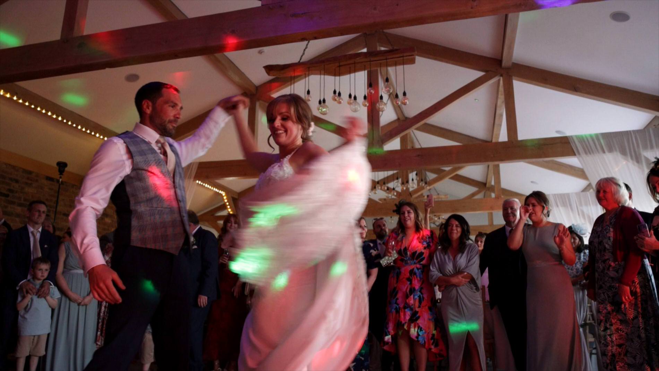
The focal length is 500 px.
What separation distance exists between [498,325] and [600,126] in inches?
203

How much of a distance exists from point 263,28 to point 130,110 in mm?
4524

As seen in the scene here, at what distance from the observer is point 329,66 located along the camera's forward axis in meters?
6.03

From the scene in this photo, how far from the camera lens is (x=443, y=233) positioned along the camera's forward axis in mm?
4203

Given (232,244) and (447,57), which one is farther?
(447,57)

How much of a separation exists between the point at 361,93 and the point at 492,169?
5097mm

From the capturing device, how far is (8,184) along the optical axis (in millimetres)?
7719

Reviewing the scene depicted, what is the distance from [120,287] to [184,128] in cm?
766

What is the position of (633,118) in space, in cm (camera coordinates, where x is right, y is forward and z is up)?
(437, 725, 96)

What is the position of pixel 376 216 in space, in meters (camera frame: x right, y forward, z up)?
(1.33, 14.16, -0.87)

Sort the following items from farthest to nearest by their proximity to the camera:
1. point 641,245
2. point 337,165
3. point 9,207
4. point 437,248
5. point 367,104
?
point 9,207
point 367,104
point 437,248
point 641,245
point 337,165

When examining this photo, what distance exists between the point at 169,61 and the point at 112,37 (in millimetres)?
2569

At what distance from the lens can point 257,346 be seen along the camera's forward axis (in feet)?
4.83

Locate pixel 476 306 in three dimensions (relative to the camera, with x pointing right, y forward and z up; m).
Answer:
(1.14, 3.92, -0.94)

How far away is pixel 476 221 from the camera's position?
17859 millimetres

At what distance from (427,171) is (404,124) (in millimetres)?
7750

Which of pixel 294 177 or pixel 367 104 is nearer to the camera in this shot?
pixel 294 177

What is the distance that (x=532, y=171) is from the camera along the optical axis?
38.5ft

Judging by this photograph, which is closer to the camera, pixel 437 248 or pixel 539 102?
pixel 437 248

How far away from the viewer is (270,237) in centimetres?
154

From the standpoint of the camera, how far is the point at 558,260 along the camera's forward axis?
360cm

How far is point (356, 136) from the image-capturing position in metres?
1.58

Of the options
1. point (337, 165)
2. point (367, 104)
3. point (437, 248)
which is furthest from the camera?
point (367, 104)
